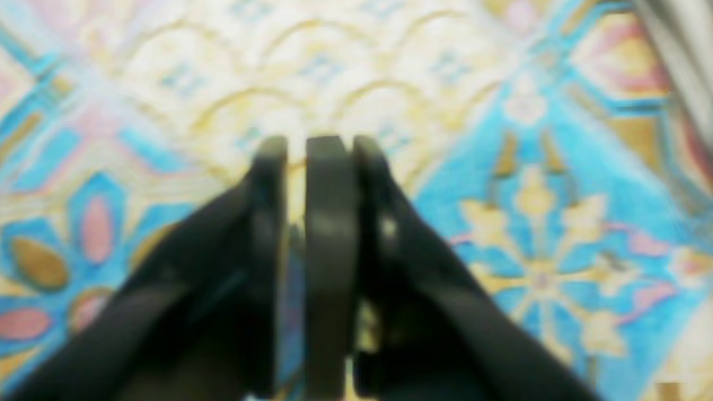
### From this vantage point, how far off is pixel (29, 297)? Tell me briefly.
Close to 15.2 centimeters.

### Has pixel (569, 268) got more than 40 centimeters of space between it and the camera? Reply YES or NO.
NO

### Where along the depth axis is pixel (543, 284), counting from the camera? Tell me briefly.
It's 17.8 centimeters away.

### How far away from the viewer does pixel (395, 149) sit? Tell me briefly.
It's 17.7 centimeters away.

### Based on this photo, what's the distance between pixel (569, 268) and pixel (543, 284)? Tell me briefly.
roughly 0.9 centimeters

